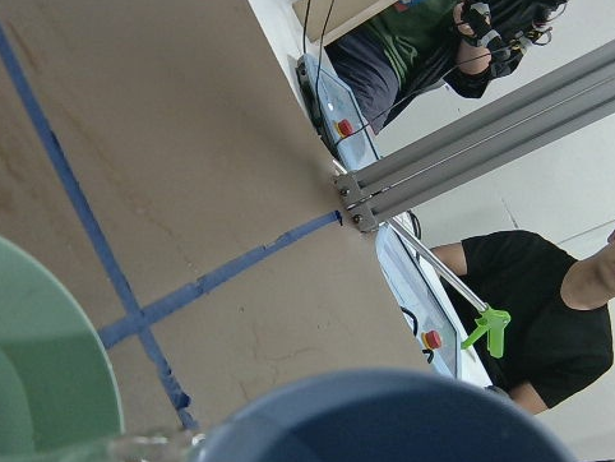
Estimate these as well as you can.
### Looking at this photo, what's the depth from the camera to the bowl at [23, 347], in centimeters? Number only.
20.3

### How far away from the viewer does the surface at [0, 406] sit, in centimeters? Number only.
20.1

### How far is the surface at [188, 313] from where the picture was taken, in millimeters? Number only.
327

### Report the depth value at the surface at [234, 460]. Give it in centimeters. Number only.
18.2

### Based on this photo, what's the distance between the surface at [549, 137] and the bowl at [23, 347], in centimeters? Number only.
50.2

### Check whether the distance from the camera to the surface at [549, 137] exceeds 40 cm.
Yes.

